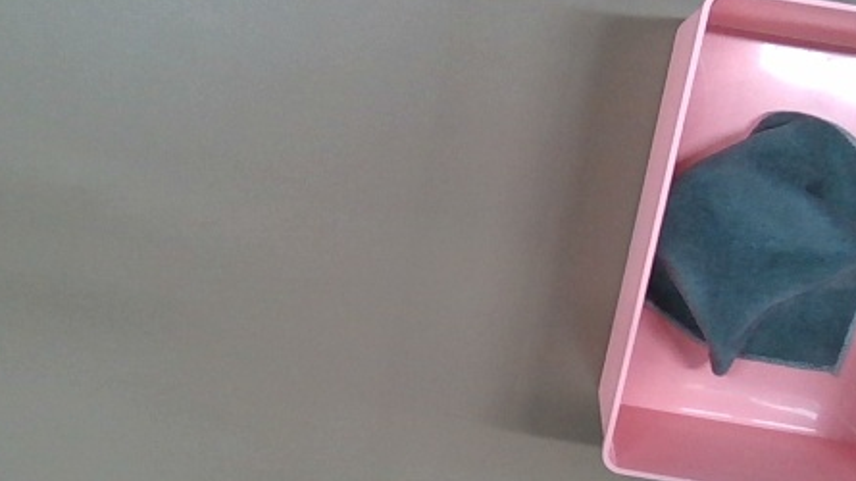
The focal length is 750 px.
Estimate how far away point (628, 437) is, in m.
0.550
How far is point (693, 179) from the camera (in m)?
0.535
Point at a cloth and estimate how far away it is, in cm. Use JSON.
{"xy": [768, 258], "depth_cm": 53.3}
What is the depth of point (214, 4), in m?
0.551
